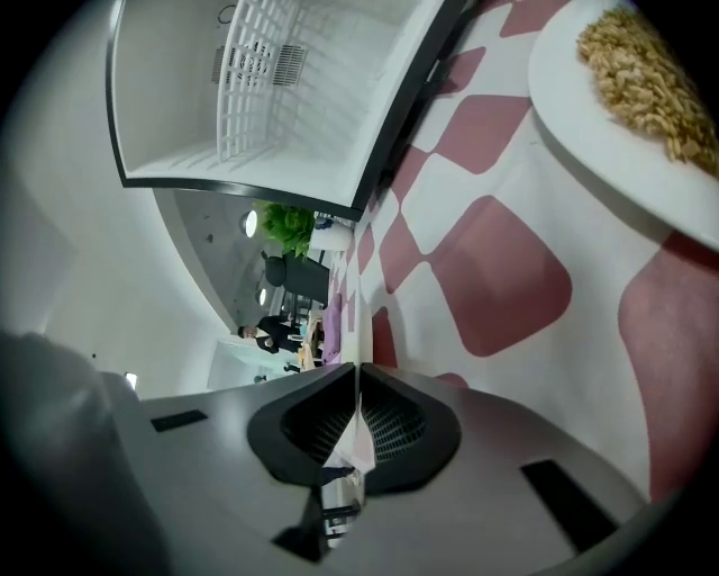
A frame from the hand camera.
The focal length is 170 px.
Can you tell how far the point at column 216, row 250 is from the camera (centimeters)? Maybe 286.5 cm.
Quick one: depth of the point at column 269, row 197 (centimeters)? Approximately 20.6 cm.
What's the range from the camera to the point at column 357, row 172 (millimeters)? It's about 201 mm away.
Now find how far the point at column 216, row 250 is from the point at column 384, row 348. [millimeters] Somewhere around 4100 mm.
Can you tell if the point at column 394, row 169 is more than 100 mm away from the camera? Yes.
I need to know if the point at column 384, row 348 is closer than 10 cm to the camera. No.
